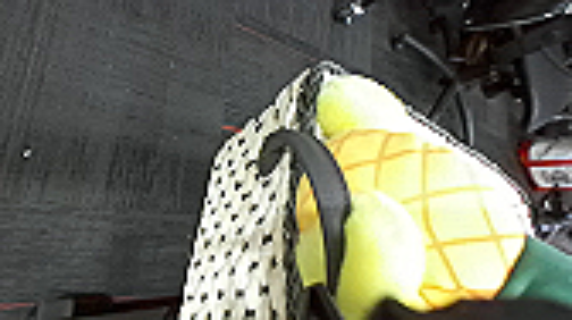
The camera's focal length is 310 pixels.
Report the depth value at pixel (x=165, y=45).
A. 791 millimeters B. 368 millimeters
A. 791 millimeters
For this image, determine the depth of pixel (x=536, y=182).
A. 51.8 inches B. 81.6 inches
B. 81.6 inches
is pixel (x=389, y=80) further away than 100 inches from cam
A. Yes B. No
B. No
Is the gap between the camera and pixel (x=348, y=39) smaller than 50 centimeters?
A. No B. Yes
A. No
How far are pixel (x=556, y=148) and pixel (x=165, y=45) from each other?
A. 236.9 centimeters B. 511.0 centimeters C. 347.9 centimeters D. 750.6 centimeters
A. 236.9 centimeters
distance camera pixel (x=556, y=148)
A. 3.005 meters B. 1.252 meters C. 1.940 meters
C. 1.940 meters
